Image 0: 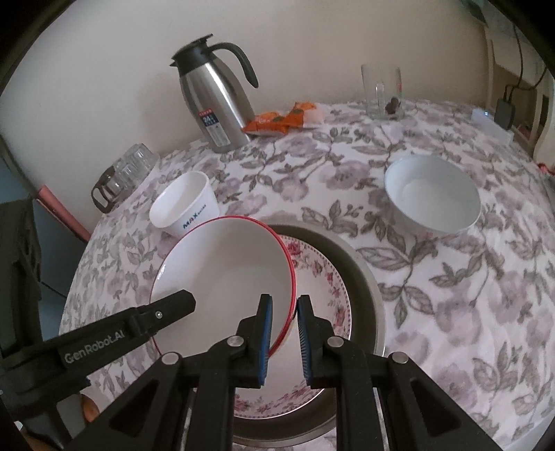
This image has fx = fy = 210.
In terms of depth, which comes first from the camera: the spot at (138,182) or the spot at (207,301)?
the spot at (207,301)
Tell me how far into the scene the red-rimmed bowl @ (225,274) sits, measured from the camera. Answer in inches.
7.0 inches
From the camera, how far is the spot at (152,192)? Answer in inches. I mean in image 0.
19.0 inches
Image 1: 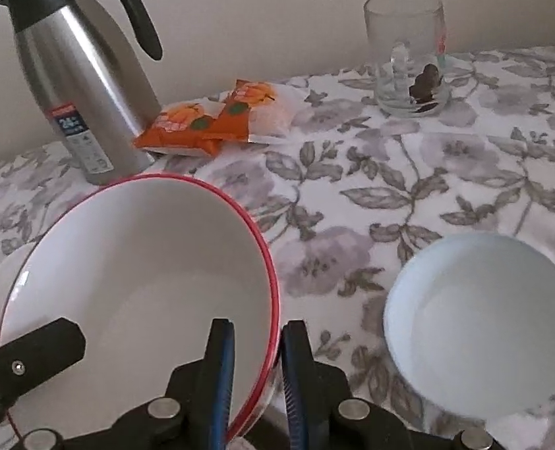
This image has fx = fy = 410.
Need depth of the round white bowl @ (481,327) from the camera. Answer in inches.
9.1 inches
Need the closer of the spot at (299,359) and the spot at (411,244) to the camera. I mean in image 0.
the spot at (299,359)
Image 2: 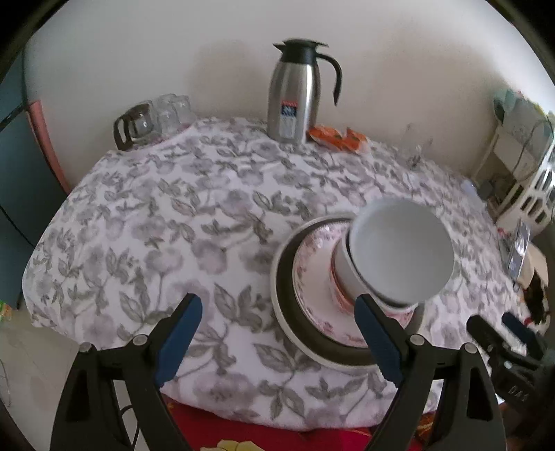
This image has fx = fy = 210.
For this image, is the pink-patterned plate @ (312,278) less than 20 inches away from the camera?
yes
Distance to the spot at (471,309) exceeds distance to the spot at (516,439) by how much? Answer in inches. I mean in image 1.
1.9 inches
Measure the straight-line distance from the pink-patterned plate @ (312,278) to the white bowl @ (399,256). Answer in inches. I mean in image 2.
4.9 inches
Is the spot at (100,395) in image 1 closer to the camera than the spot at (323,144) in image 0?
yes
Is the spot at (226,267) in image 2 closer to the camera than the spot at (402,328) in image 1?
no
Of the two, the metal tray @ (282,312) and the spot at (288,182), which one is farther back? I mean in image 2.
the spot at (288,182)
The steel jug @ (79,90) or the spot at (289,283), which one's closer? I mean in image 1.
the spot at (289,283)
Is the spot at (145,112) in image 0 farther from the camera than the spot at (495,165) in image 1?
yes
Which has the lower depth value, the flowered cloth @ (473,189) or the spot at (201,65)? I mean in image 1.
the flowered cloth @ (473,189)
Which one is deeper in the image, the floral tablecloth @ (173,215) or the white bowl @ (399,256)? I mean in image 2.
the floral tablecloth
